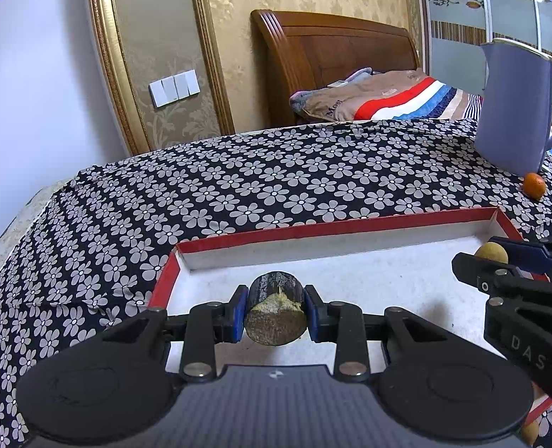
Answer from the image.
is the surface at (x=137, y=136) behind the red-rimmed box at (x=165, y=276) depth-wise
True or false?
true
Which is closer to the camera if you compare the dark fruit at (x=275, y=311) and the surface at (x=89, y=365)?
surface at (x=89, y=365)
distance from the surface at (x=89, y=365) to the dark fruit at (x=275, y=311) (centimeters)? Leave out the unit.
8.8
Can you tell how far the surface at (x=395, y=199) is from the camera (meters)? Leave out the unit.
0.293
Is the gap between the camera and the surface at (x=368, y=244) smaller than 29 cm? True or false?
true
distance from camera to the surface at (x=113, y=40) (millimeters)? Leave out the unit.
541
